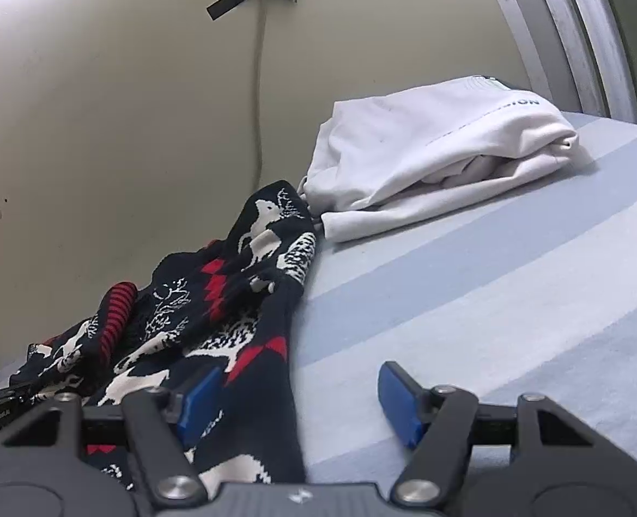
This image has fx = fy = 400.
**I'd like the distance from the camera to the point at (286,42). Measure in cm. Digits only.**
45.2

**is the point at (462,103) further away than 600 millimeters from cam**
No

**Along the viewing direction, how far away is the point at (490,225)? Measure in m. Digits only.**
0.240

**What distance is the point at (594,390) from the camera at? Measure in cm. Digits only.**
12.1

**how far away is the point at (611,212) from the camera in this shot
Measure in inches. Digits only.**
7.5

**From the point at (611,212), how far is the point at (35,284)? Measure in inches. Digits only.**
28.0

